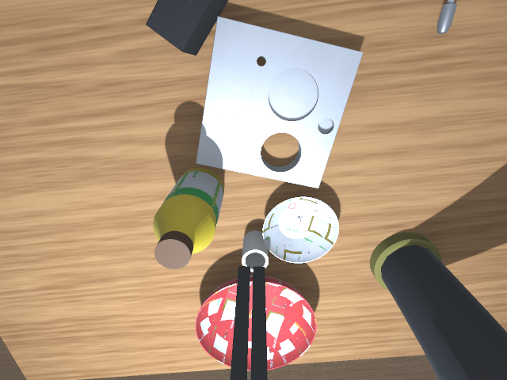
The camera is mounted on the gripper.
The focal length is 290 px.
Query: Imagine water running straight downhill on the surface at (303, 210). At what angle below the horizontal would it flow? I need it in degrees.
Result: 0
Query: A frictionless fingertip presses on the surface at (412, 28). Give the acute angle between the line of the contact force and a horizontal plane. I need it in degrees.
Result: 90
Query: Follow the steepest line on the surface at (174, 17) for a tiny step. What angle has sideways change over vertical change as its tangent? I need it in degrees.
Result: 90
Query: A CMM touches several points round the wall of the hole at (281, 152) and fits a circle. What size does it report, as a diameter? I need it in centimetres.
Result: 5
